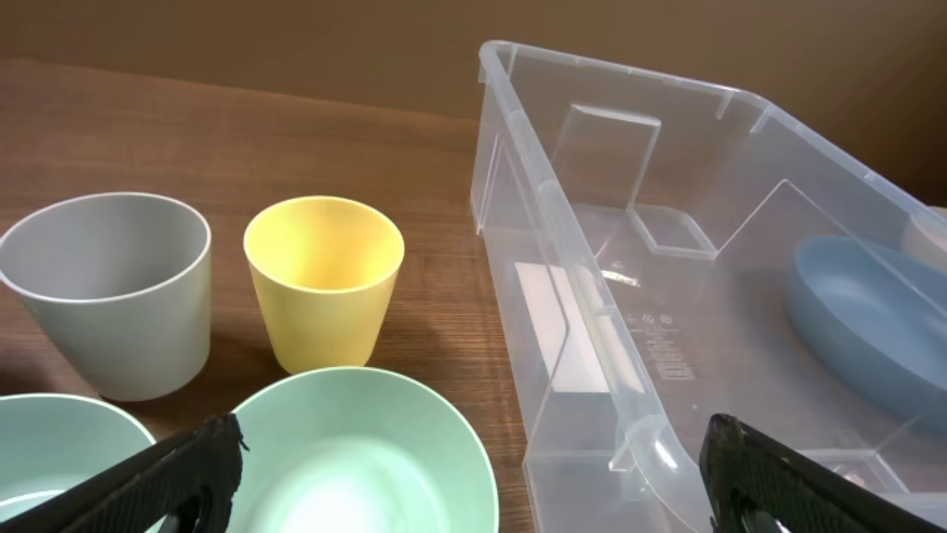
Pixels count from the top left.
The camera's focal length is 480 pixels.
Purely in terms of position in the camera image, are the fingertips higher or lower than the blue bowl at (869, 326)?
The fingertips are lower in the camera image.
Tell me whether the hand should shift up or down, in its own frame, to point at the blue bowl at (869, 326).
For pointing at the blue bowl at (869, 326), the required vertical shift in the gripper frame is down.
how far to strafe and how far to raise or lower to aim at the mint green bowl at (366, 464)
Translate 2.1 inches to the left and 4.8 inches down.
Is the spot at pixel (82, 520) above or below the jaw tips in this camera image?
In the camera image, the spot at pixel (82, 520) is below the jaw tips.
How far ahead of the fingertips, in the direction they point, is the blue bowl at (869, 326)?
Estimated 8.3 inches.
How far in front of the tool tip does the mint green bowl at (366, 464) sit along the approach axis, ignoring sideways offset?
The mint green bowl at (366, 464) is 4.0 inches ahead.
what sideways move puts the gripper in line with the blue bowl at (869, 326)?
Probably 10.9 inches to the right.
